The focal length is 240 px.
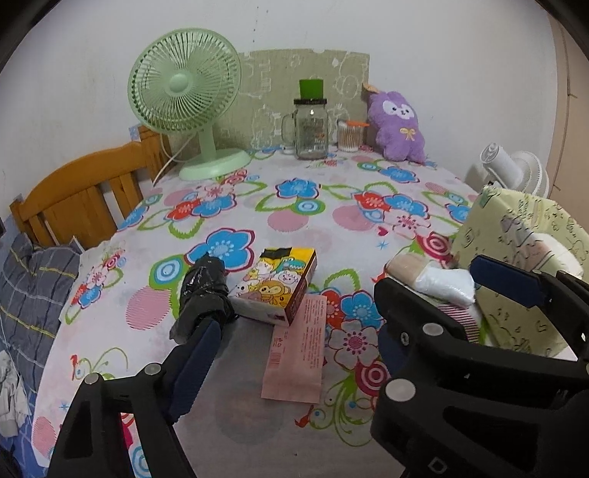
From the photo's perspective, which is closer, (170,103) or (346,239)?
(346,239)

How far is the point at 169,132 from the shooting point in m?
0.374

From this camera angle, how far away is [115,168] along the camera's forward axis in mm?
534

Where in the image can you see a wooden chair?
(77, 206)

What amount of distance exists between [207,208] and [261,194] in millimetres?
89

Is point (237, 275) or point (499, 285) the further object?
point (237, 275)

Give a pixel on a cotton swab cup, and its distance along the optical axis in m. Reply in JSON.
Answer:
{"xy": [351, 135], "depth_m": 0.539}

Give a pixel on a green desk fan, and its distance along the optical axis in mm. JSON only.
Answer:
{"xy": [188, 91], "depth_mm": 318}

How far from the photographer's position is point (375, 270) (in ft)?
0.743

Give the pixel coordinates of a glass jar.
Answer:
(310,129)

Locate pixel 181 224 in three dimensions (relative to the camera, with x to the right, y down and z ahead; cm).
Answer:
(-16.5, -2.3, 31.8)

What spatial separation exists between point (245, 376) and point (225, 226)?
20.5cm

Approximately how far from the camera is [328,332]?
0.175 metres

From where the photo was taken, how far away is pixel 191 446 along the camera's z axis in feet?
0.324

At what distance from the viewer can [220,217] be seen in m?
0.325

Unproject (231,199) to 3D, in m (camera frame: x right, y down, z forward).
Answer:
(-0.101, -0.065, 0.369)

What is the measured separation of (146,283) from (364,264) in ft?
0.787

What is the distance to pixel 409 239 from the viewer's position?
0.869 feet

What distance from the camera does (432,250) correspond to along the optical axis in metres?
0.247

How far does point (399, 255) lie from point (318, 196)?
175 mm

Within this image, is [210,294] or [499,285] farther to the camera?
[210,294]

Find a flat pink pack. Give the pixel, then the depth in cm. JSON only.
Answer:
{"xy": [297, 355], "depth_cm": 15.0}

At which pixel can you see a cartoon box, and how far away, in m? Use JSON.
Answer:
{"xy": [276, 288], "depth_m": 0.173}
